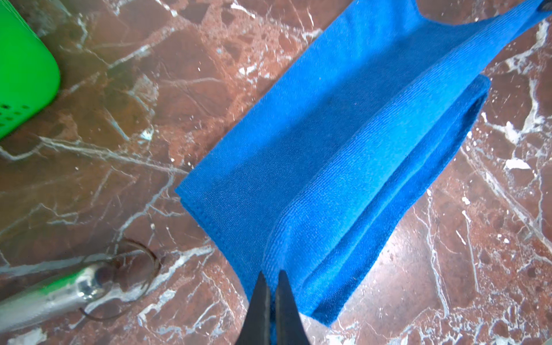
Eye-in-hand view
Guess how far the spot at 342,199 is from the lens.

About 4.4 in.

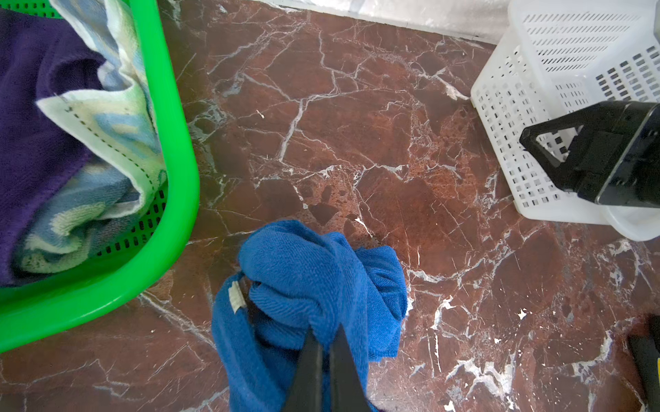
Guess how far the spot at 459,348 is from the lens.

About 10.0 in.

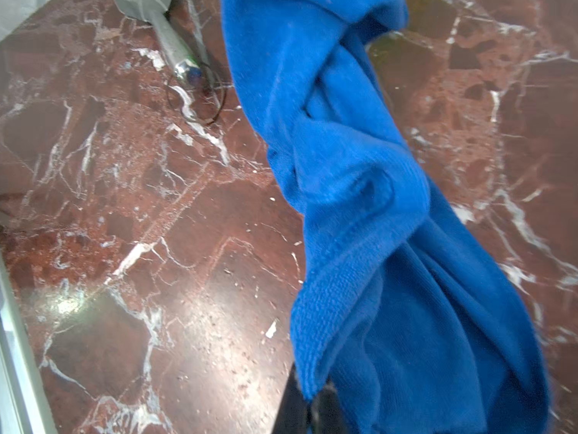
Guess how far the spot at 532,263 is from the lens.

About 6.4 in.

